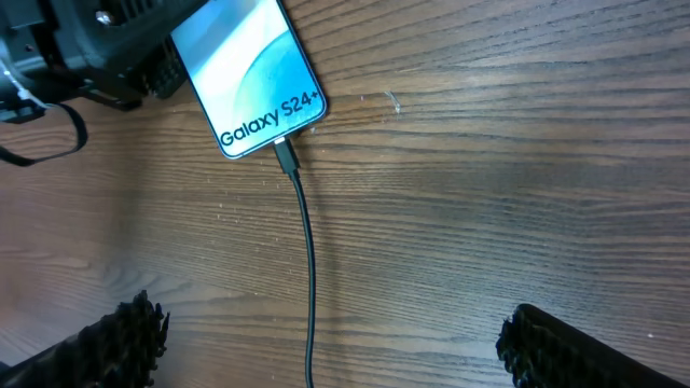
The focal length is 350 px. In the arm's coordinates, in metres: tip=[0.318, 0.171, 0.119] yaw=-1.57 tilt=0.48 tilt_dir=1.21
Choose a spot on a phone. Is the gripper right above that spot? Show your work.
Phone: at (260, 95)
Spot straight below the gripper: (438, 200)
Offset right in the picture ≈ -0.121 m
Offset up in the picture ≈ 0.060 m
Picture right, in the arm's axes = (cos(yaw), sin(yaw)) = (cos(-1.57), sin(-1.57)) = (0.001, -1.000)
Picture up, in the arm's axes = (-sin(yaw), cos(yaw)) = (1.000, 0.001)
Move = offset right × picture right + offset up × picture up = -0.121 × (0.001, -1.000) + 0.060 × (1.000, 0.001) = (0.060, 0.121) m
Target = tip + move = (0.318, 0.171) + (0.060, 0.121) = (0.378, 0.292) m
Length of the move = √(0.060² + 0.121²) = 0.135 m
Lined up (within 0.02 m)? 0.135 ≥ 0.02, so no
